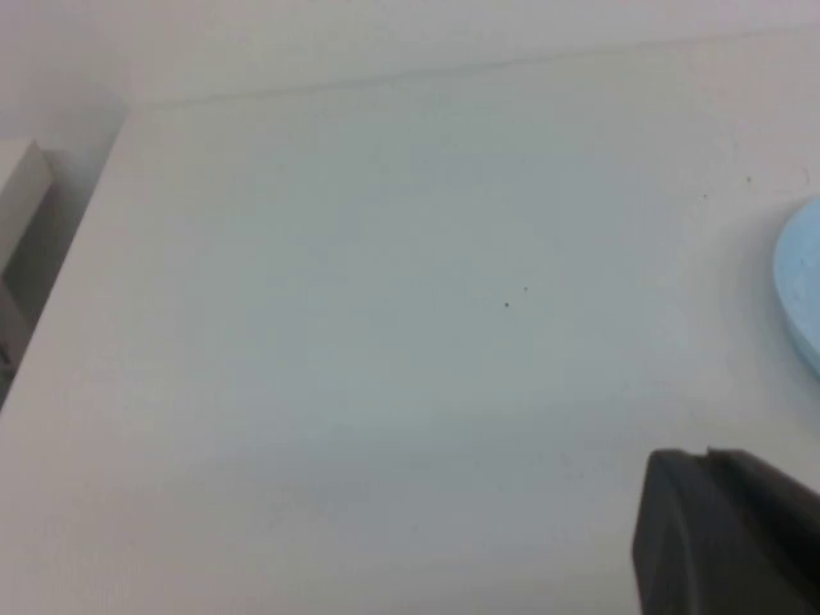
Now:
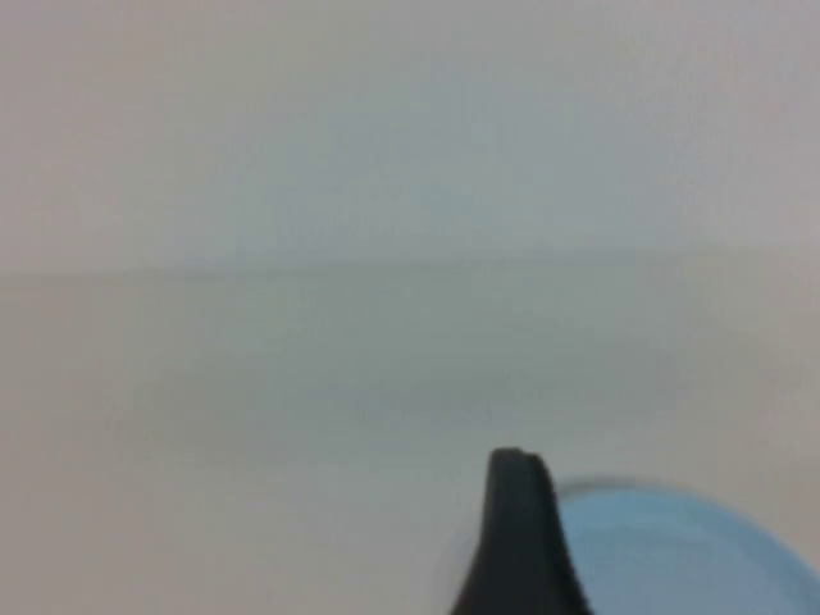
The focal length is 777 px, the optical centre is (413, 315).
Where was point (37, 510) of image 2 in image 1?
[276, 215]
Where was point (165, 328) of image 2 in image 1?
[376, 102]
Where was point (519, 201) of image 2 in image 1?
out of view
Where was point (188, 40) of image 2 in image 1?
out of view
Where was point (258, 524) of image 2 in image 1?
[481, 209]
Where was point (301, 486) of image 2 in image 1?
[520, 182]
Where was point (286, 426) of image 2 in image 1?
[499, 148]
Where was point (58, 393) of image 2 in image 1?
[286, 148]
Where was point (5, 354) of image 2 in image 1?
[238, 129]
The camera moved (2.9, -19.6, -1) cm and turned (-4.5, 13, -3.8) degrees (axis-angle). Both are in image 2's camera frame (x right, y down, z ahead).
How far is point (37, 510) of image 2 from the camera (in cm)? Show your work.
Match in image 1: (276, 215)
Lens distortion: small
Corrected for the turn = (276, 215) rotated by (4.5, -13, 3.8) degrees = (90, 127)
Disparity in y = 127 − 510 = -383 px
Pixels from centre = 127 − 315 = -188 px
Depth = (focal length × move down − pixels from centre × move ahead) ÷ disparity = (777 × (-19.6) − (-188) × (-1)) ÷ (-383) = (-15229.2 − 188) ÷ (-383) = -15417.2 ÷ (-383) = 40.3 cm
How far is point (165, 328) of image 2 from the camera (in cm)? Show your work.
Match in image 1: (376, 102)
Lens distortion: small
Corrected for the turn = (376, 102) rotated by (4.5, -13, 3.8) degrees = (208, 17)
Disparity in y = 17 − 328 = -311 px
Pixels from centre = 17 − 315 = -298 px
Depth = (focal length × move down − pixels from centre × move ahead) ÷ disparity = (777 × (-19.6) − (-298) × (-1)) ÷ (-311) = (-15229.2 − 298) ÷ (-311) = -15527.2 ÷ (-311) = 49.9 cm
